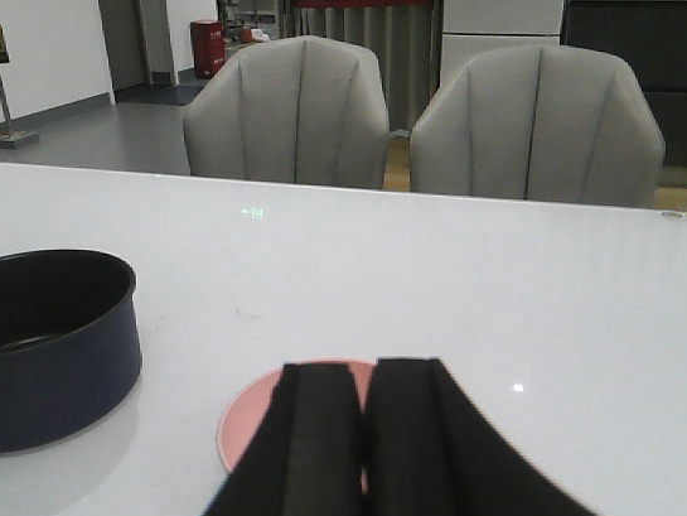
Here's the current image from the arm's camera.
<question>Report the depth value at the spot at pixel <620, 244>. Roughly is fine.</question>
<answer>Close to 0.8 meters.</answer>
<question>The spot at pixel <412, 340> and the spot at pixel <329, 81>: which is further from the camera?</question>
<answer>The spot at pixel <329, 81>, by depth.</answer>
<question>If I drew a straight line from the spot at pixel <18, 236> to the spot at pixel <380, 172>, how long would it be? Roughly is fine.</question>
<answer>Roughly 0.7 meters in a straight line.</answer>
<question>Is the spot at pixel <619, 186> nearer the camera than the spot at pixel <18, 236> is?</question>
<answer>no</answer>
<question>What distance separates the spot at pixel <380, 172> from the camera? Roughly is fine.</question>
<answer>Roughly 1.3 meters from the viewpoint.</answer>
